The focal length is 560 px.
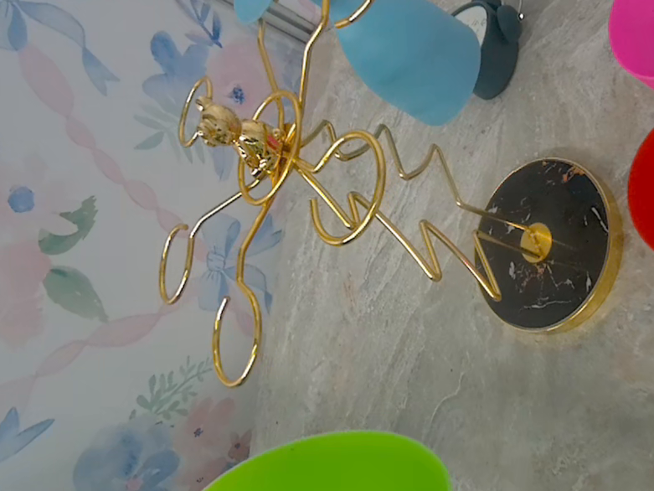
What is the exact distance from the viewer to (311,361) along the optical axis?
802 mm

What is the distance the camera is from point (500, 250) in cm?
53.0

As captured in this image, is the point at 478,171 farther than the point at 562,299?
Yes

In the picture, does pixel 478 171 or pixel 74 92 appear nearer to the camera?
pixel 478 171

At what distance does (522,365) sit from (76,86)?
672 millimetres

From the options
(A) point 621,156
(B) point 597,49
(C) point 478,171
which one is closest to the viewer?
(A) point 621,156

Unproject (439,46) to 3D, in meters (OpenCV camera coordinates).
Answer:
(0.084, -0.139, 0.412)

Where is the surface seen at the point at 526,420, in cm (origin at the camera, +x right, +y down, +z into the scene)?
(18.3, 15.2, 49.4)

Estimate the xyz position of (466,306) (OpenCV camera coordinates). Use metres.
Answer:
(0.148, 0.061, 0.582)

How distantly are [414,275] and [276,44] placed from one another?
52.5 centimetres

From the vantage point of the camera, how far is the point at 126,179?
0.868m

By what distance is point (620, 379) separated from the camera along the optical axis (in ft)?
1.390

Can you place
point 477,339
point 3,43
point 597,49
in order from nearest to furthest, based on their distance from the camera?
point 597,49
point 477,339
point 3,43

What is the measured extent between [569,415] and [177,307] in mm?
607

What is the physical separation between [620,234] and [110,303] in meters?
0.670

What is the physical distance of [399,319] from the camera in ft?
2.182

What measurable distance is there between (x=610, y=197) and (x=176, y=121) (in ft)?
2.168

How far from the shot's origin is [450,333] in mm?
593

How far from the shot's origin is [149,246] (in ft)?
2.882

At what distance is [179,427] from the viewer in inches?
35.30

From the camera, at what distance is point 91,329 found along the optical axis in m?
0.833

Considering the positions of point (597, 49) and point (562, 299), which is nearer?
point (562, 299)

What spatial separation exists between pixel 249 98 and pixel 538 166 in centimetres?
58.7
